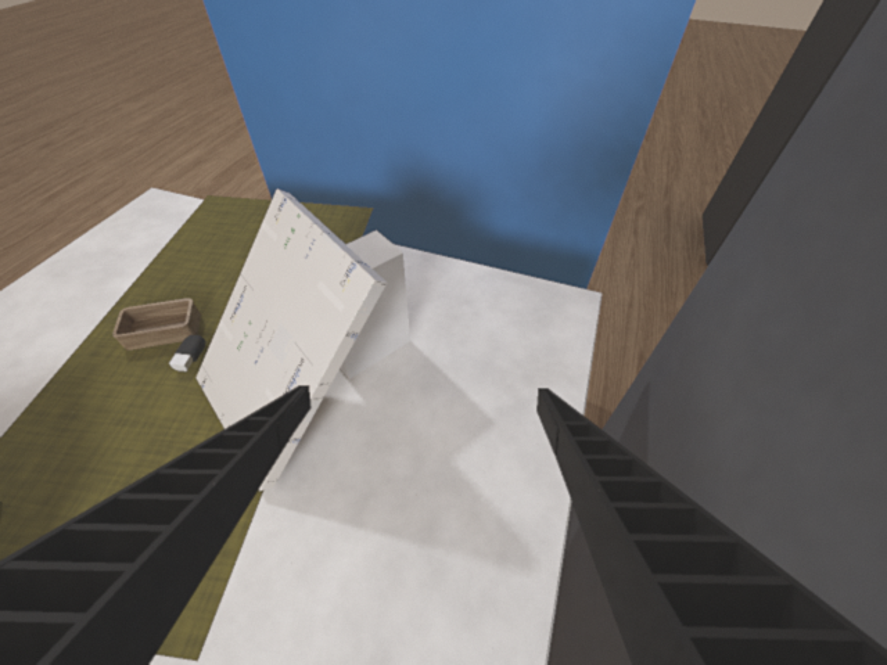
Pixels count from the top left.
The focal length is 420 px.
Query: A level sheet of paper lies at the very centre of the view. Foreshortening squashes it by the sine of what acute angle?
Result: 50 degrees.
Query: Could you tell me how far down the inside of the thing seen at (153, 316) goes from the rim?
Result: 19mm.
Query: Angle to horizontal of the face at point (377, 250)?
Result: 0 degrees.
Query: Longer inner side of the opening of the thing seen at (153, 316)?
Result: 70mm.
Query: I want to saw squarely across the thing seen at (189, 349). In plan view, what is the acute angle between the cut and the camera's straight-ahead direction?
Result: 83 degrees.
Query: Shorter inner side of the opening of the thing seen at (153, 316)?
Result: 38mm.
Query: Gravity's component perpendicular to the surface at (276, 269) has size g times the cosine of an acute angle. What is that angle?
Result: 49 degrees.
